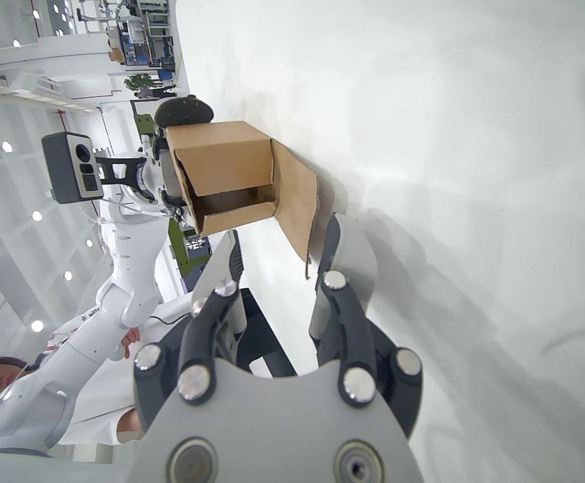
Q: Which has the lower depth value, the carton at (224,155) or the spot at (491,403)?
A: spot at (491,403)
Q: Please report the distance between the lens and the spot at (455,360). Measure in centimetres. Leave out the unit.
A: 8.2
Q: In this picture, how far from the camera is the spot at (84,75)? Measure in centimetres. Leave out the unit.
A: 378.1
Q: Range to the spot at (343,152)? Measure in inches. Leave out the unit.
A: 4.4
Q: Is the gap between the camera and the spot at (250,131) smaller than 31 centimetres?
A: Yes.
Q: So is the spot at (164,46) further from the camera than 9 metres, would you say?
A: No.
